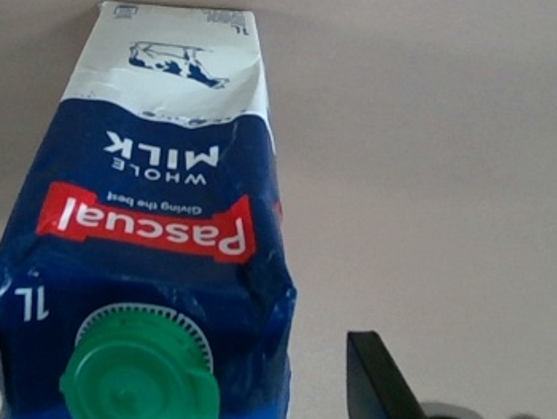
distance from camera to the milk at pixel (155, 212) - 15.7 cm
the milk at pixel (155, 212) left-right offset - left: 0.2 cm
